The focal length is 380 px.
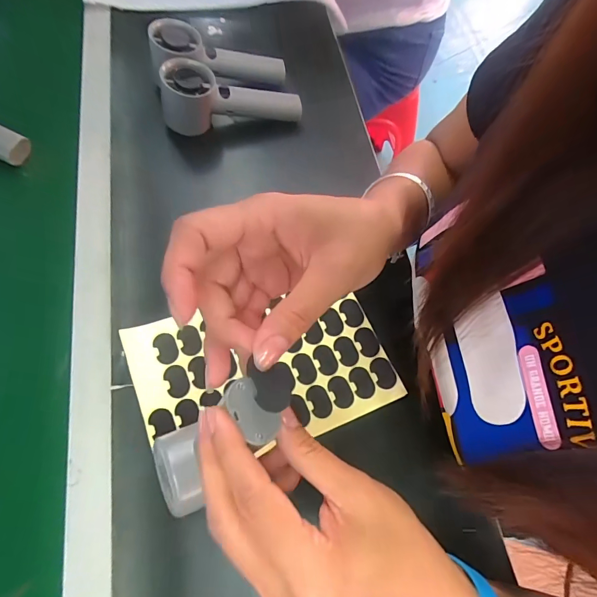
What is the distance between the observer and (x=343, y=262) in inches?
7.02

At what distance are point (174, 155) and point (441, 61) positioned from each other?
61.72 inches

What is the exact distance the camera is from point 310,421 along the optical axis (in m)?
0.335

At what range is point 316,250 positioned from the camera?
0.182 m

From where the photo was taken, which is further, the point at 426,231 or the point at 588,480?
the point at 426,231

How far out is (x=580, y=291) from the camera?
18.9 cm

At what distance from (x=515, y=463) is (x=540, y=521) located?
0.027 metres

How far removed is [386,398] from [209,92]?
365 millimetres

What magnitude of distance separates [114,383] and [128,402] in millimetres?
21

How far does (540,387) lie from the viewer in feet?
0.641

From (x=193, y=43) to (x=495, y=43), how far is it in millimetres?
2394

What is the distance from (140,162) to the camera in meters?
0.441

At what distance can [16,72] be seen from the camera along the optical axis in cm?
58.8

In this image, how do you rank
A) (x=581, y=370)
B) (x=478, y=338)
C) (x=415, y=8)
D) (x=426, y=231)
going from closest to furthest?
(x=581, y=370)
(x=478, y=338)
(x=426, y=231)
(x=415, y=8)

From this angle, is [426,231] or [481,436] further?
[426,231]

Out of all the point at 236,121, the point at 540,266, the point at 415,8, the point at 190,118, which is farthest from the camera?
the point at 415,8

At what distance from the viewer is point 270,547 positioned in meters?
0.153

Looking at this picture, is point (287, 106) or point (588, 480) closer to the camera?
point (588, 480)

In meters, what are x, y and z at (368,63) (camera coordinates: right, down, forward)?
(0.128, -0.431, 0.706)

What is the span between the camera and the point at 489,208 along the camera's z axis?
203 mm

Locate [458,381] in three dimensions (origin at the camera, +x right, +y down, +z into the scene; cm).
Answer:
(9.9, 5.1, 23.6)

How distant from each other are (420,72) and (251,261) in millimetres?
803

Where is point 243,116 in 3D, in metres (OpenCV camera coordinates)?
(-0.064, -0.215, 0.453)
